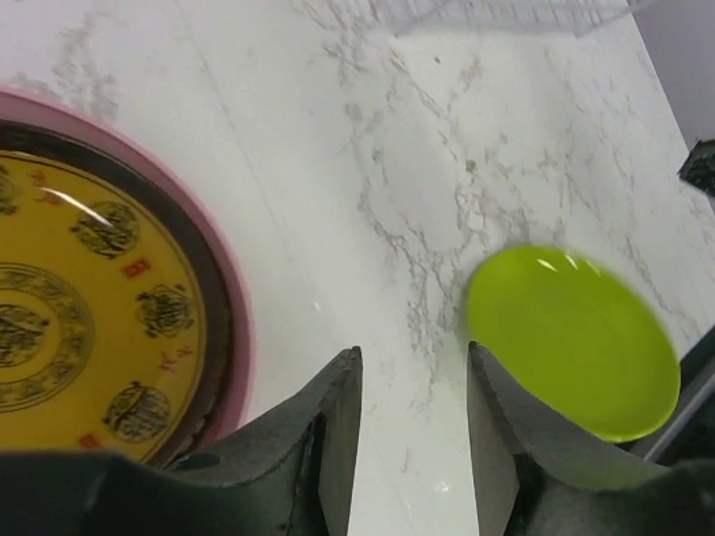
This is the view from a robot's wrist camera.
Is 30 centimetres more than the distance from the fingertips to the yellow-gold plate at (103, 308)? yes
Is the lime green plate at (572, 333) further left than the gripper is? no
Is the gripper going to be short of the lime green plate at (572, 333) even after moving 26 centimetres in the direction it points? no
